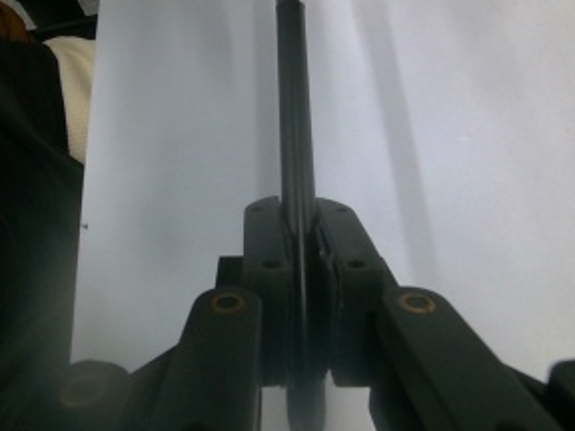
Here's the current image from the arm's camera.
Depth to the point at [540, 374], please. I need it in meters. Approximately 0.133 m.
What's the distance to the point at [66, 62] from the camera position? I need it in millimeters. 272 mm, roughly.
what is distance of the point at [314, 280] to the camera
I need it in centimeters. It's about 9.2 cm away.
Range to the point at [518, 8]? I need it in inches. It's roughly 6.1 in from the lens.
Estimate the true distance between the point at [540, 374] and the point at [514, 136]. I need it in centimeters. Looks like 7.4 cm.
